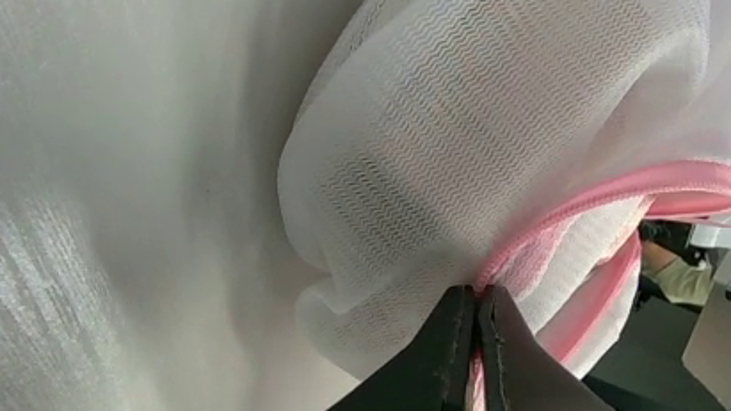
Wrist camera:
How far are the tips of the gripper jaws from the laundry bag @ 559,75?
=> 5.1 cm
